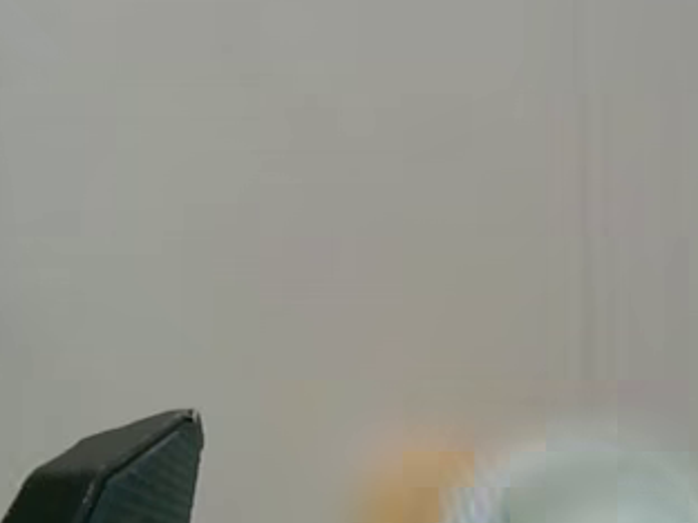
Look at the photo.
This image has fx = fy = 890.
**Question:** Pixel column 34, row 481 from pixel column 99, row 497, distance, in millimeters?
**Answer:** Approximately 6 millimeters

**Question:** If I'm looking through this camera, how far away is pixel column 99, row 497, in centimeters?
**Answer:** Approximately 7.3 centimeters

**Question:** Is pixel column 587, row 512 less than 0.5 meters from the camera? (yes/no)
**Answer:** Yes

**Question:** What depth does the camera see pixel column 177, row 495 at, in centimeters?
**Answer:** Approximately 9.3 centimeters

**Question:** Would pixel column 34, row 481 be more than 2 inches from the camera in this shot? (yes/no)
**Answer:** Yes

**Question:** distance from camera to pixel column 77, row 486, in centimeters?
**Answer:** Approximately 7.4 centimeters

